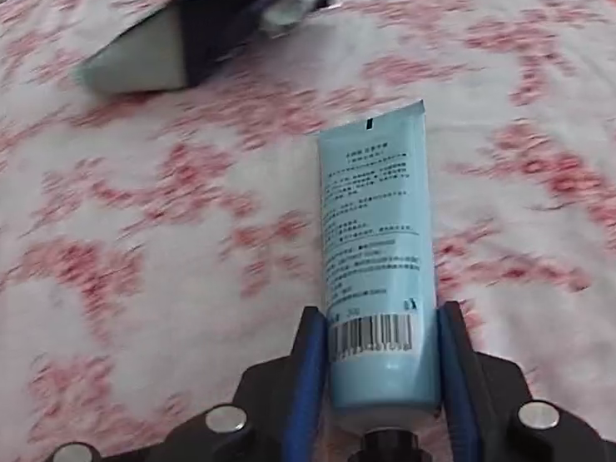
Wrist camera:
Check whether the width of the pale blue tube at 377,256 is under 6.7 cm. yep
Can you tell how far the pale blue tube at 377,256 is from the camera? Around 12.3 cm.
depth of the floral sheet at 136,239 Maybe 15.7 cm.
